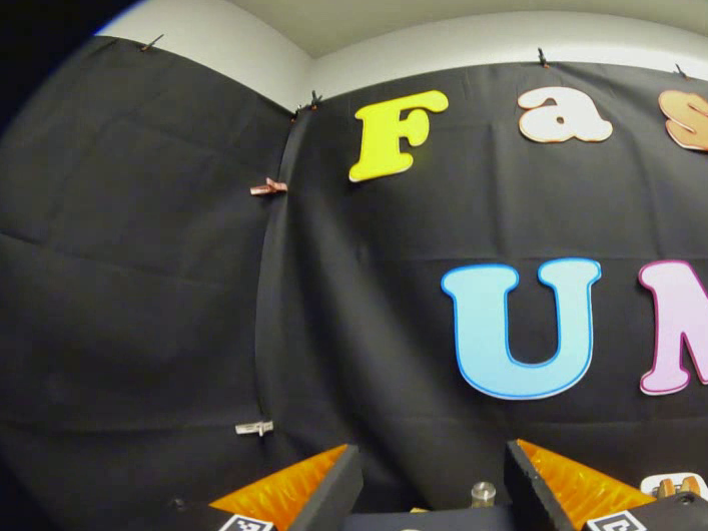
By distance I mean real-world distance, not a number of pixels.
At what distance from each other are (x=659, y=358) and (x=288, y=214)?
3.365 feet

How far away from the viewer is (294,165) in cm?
105.6

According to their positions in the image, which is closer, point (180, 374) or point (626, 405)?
point (626, 405)

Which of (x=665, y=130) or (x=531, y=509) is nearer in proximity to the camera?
(x=531, y=509)

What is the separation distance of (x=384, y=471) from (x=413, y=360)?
0.318 m

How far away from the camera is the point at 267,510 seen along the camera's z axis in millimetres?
75

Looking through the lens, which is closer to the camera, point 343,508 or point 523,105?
point 343,508

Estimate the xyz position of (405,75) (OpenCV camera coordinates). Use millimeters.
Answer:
(122, -771, 945)

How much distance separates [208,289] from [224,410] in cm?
33.8

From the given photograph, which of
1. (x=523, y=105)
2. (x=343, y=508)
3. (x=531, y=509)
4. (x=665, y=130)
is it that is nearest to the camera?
(x=531, y=509)

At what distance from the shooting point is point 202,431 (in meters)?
0.602

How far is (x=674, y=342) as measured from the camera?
0.324m

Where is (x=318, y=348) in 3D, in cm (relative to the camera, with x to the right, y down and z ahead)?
(-9.5, 23.2, 78.5)

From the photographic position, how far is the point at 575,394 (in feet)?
1.381

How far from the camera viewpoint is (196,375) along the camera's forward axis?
0.655m

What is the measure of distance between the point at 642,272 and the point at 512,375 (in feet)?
1.117

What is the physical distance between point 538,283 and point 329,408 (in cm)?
58.3

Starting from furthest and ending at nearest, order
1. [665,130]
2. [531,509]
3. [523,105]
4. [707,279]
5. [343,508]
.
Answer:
[523,105]
[665,130]
[707,279]
[343,508]
[531,509]

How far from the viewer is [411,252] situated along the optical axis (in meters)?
0.723

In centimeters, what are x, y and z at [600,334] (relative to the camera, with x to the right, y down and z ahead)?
(43.0, 12.9, 42.9)

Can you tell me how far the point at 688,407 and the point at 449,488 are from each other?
0.525 meters

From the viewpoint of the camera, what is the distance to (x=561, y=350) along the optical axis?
470 millimetres

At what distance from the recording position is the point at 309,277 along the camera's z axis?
85.0cm
